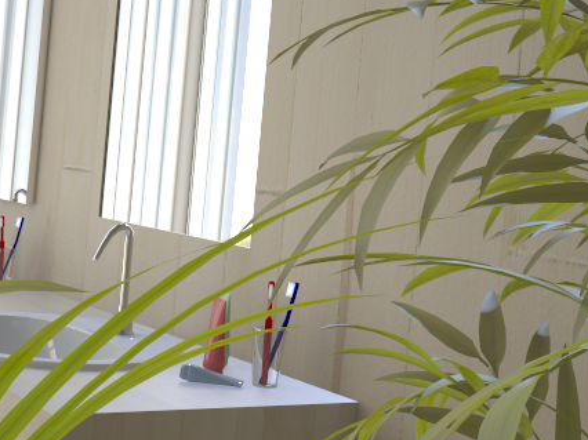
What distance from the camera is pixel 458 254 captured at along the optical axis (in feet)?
5.93

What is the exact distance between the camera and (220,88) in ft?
7.85

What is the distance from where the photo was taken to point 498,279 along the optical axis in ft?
5.70

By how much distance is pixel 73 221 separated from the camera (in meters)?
2.92

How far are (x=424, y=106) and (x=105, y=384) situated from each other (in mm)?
662

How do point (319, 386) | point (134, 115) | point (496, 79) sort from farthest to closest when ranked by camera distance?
point (134, 115) → point (319, 386) → point (496, 79)

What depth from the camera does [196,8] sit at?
2.49 metres

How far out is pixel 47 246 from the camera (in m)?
3.04

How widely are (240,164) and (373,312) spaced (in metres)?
0.49

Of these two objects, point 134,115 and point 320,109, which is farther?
point 134,115

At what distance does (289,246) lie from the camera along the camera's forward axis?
2.17 m

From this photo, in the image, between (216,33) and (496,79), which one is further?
(216,33)

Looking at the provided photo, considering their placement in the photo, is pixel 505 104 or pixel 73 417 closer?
pixel 73 417

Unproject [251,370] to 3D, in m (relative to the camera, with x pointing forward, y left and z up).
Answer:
(2.18, 0.08, -0.27)

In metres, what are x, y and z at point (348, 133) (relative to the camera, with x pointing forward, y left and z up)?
(2.04, -0.09, 0.15)

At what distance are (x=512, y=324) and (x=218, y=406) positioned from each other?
18.0 inches

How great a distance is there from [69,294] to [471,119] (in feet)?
7.79

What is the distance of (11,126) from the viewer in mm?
3216

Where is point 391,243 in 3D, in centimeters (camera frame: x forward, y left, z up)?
(193, -15, -4)

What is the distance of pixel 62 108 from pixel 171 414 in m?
1.39

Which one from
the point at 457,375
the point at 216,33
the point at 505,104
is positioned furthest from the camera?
the point at 216,33

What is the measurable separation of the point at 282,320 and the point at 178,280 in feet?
6.44

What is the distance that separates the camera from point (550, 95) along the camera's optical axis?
65 centimetres
